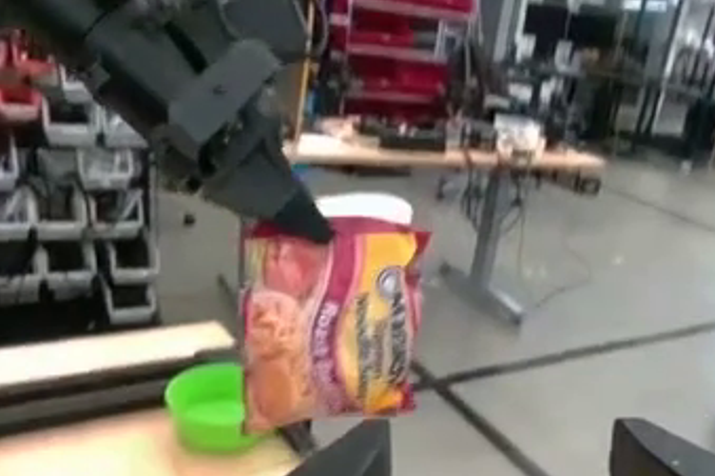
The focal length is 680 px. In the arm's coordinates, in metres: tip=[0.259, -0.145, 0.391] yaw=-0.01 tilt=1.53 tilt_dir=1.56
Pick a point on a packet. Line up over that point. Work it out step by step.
Packet: at (330, 293)
Spot straight below the gripper: below the image
Offset right in the image ≈ -0.062 m
Offset up in the image ≈ 0.283 m
Image right, in the arm's axes = (cos(yaw), sin(yaw)) = (cos(-0.01), sin(-0.01)) = (1.000, -0.010)
Image up, in the arm's axes = (-sin(yaw), cos(yaw)) = (0.010, 1.000)
Move = offset right · image right + offset up · image up = -0.062 · (1.000, -0.010) + 0.283 · (0.010, 1.000) = (-0.059, 0.284) m
Target = tip + move = (0.259, -0.145) + (-0.059, 0.284) = (0.200, 0.139) m
Length of the move = √((-0.059)² + 0.284²) = 0.290 m
Lined up already (within 0.02 m)? 0.290 ≥ 0.02, so no
